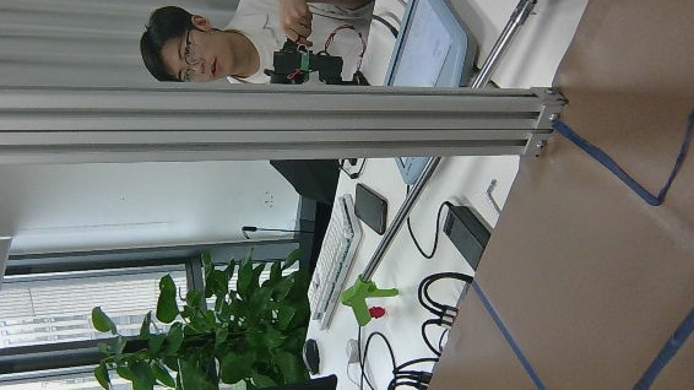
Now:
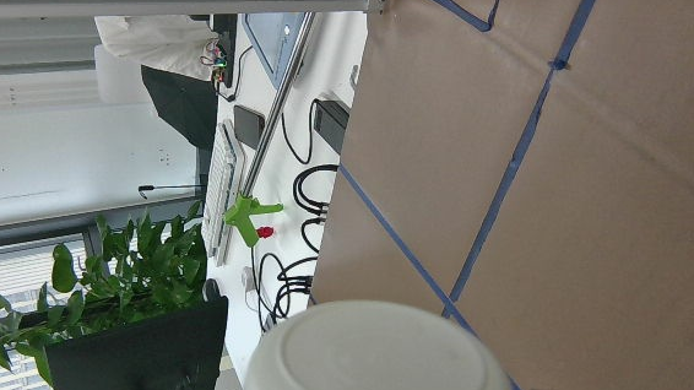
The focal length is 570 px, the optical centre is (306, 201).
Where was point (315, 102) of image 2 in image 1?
[447, 204]
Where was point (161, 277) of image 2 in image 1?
[255, 319]
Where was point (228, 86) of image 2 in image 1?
[353, 164]
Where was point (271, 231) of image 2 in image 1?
[383, 312]
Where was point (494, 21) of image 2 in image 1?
[665, 199]
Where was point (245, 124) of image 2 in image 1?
[367, 203]
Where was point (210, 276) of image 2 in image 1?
[311, 336]
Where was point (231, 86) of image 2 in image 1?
[355, 164]
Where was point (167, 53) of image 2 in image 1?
hidden
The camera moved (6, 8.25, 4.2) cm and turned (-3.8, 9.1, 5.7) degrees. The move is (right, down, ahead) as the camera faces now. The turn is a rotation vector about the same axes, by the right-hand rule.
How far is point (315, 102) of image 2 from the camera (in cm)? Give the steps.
Same point in image 1: (447, 204)
Lens distortion: small
Without the rotation = (447, 204) rotated by (3.8, -9.1, -5.7) degrees = (352, 157)
Shift in y = 157 − 102 = 55 px
Pixels from centre = 157 − 201 = -44 px
Depth = (focal length × move down − pixels from centre × move ahead) / shift = (570 × 8.25 − (-44) × 4.2) / 55 = (4702.5 − (-184.8)) / 55 = 4887.3 / 55 = 88.9 cm
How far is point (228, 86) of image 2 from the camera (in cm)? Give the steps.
Same point in image 1: (353, 164)
Lens distortion: small
Without the rotation = (353, 164) rotated by (3.8, -9.1, -5.7) degrees = (257, 126)
Shift in y = 126 − 86 = 40 px
Pixels from centre = 126 − 201 = -75 px
Depth = (focal length × move down − pixels from centre × move ahead) / shift = (570 × 8.25 − (-75) × 4.2) / 40 = (4702.5 − (-315)) / 40 = 5017.5 / 40 = 125.4 cm
